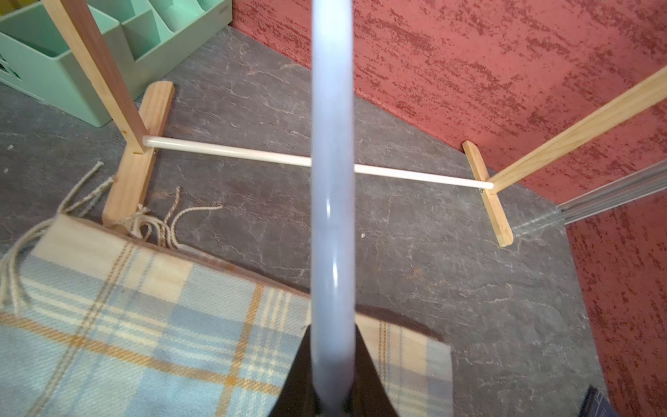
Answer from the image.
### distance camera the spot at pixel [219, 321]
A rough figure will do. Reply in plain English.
The spot at pixel [219, 321] appears at a camera distance of 9 inches.

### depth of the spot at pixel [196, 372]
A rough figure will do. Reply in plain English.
The depth at the spot at pixel [196, 372] is 8 inches.

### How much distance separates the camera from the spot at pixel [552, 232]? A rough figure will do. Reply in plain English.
The distance from the camera to the spot at pixel [552, 232] is 19 inches.

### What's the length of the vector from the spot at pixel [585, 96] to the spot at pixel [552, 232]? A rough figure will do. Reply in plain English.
The distance separating the spot at pixel [585, 96] and the spot at pixel [552, 232] is roughly 10 inches.

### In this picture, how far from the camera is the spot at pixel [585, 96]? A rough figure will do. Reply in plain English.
The depth of the spot at pixel [585, 96] is 16 inches.

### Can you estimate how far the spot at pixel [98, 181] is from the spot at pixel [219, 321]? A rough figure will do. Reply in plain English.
Taking depth into account, the spot at pixel [219, 321] and the spot at pixel [98, 181] are 8 inches apart.

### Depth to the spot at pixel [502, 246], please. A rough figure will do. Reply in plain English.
The estimated depth of the spot at pixel [502, 246] from the camera is 17 inches.

